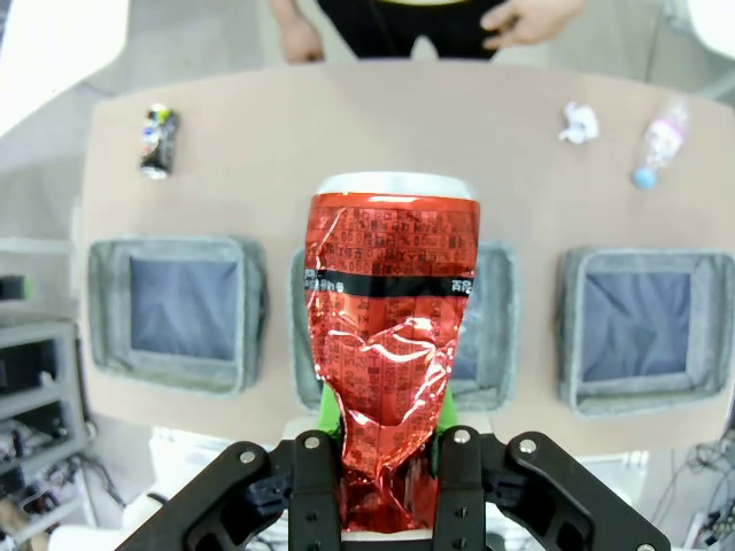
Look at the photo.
Which of these is closer to the viewer: pixel column 586, row 464 or pixel column 277, row 78?
(A) pixel column 586, row 464
(B) pixel column 277, row 78
=> B
For this image, determine the depth of pixel column 602, row 79.
(A) 53.0cm
(B) 190.8cm
(C) 27.9cm
(D) 100.6cm
=> A
which is deeper pixel column 281, row 99 or pixel column 146, row 470
(A) pixel column 281, row 99
(B) pixel column 146, row 470
=> B
Which of pixel column 516, row 327 and pixel column 218, row 361 is at the greater distance from the camera?
(A) pixel column 218, row 361
(B) pixel column 516, row 327
=> A
Can you estimate how far pixel column 602, row 79 is from pixel column 281, row 99?
(A) 85.3cm
(B) 50.7cm
=> B
